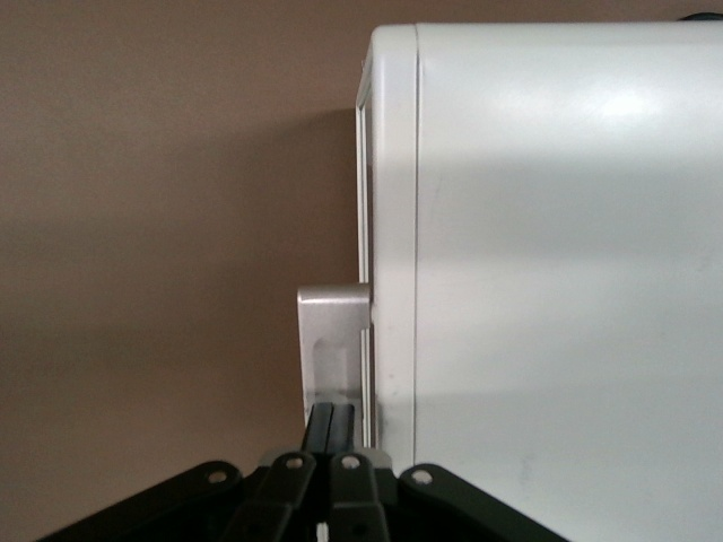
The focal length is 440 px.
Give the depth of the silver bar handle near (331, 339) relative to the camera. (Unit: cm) 15.8
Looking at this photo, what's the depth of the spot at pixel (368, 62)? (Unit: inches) 5.2
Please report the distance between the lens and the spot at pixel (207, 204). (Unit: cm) 32.8
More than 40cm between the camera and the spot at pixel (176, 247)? No.
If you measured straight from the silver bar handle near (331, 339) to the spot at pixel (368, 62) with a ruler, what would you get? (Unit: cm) 9.3
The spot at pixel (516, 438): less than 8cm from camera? No.
